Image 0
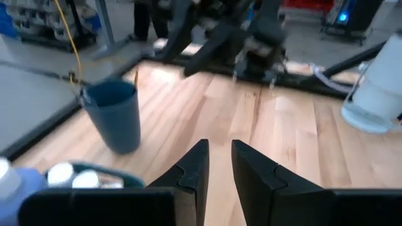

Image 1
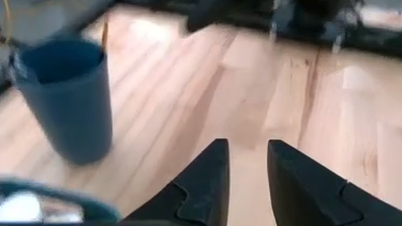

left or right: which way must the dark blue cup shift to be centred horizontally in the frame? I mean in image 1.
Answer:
right
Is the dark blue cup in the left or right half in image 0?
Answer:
left
